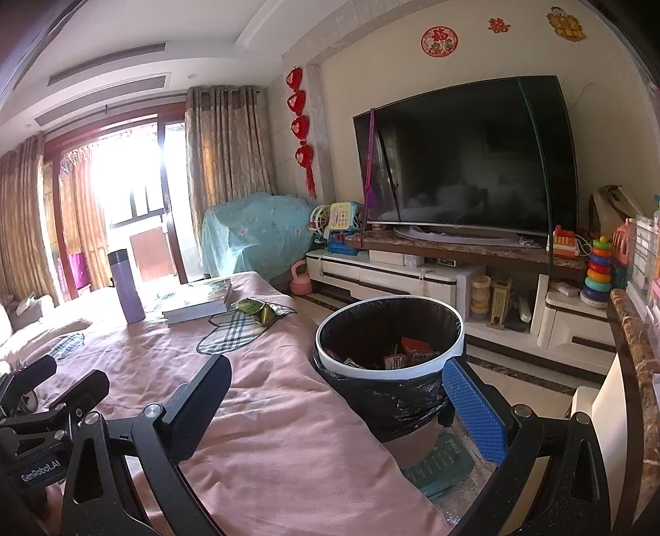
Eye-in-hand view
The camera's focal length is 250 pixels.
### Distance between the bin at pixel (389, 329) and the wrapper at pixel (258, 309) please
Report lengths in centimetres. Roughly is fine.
24 cm

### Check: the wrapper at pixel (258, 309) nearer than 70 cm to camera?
Yep

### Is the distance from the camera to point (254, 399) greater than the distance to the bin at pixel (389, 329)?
Nope

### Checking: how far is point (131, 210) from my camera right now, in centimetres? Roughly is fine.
274 cm

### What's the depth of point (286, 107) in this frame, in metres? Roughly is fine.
2.07 m

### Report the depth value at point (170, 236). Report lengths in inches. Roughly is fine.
87 in

